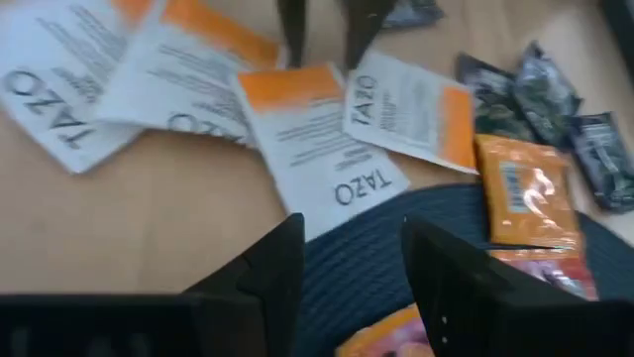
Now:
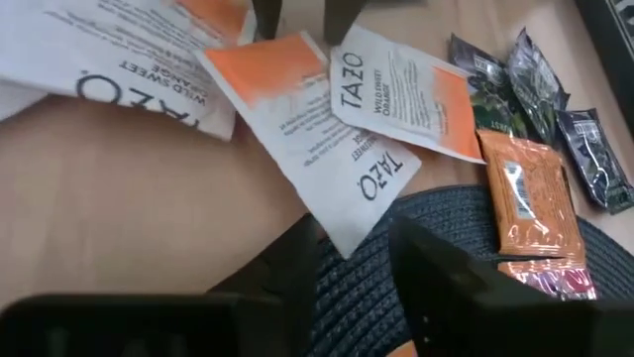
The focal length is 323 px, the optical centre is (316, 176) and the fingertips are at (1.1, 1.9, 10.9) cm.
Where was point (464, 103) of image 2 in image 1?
[466, 118]
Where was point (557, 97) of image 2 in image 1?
[566, 103]
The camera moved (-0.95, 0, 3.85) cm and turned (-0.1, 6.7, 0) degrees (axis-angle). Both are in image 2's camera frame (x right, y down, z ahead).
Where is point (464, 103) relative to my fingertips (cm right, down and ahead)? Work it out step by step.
Same point in image 1: (466, 118)
Lens distortion: small
With the camera's turn undone = (466, 118) rotated by (0.1, -6.7, 0) degrees = (422, 120)
Parallax in x = 422 − 464 = -42 px
Pixels from centre = 422 − 316 = 106 px
Depth = (focal length × move right − pixels from centre × move ahead) / parallax = (323 × (-0.95) − 106 × 3.85) / (-42) = (-306.85 − 408.1) / (-42) = -714.95 / (-42) = 17.0 cm
Right of the camera = (x − centre x) × depth / focal length = (464 − 316) × 17.0 / 323 = 7.8 cm
Down from the camera = (y − centre y) × depth / focal length = (103 − 176) × 17.0 / 323 = -3.8 cm
From the fingertips = (right, down, depth) − fingertips = (7.8, -3.8, 17.0) − (1.1, 1.9, 10.9) = (6.7, -5.7, 6.1) cm
If I closed now, would that point be between the fingertips? no
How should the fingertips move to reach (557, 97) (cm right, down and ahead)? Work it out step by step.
Same point in image 1: (566, 103)
Lens distortion: small
With the camera's turn undone = (566, 103) rotated by (0.1, -6.7, 0) degrees = (510, 108)
Parallax in x = 510 − 557 = -47 px
Pixels from centre = 510 − 316 = 194 px
Depth = (focal length × move right − pixels from centre × move ahead) / parallax = (323 × (-0.95) − 194 × 3.85) / (-47) = (-306.85 − 746.9) / (-47) = -1053.75 / (-47) = 22.4 cm
Right of the camera ≈ 17.0 cm
Down from the camera ≈ -5.5 cm
From the fingertips = (right, down, depth) − fingertips = (17.0, -5.5, 22.4) − (1.1, 1.9, 10.9) = (15.9, -7.4, 11.5) cm
If I closed now, would that point be between the fingertips? no
